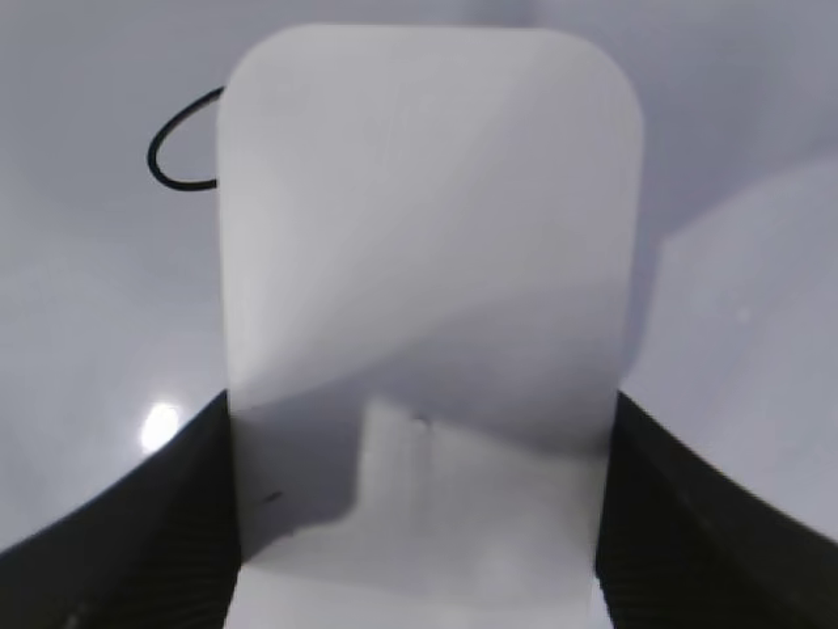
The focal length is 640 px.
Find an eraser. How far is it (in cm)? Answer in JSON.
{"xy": [426, 262], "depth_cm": 9.3}
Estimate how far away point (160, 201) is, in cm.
16.8
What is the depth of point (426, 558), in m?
0.106
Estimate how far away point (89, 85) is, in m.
0.160
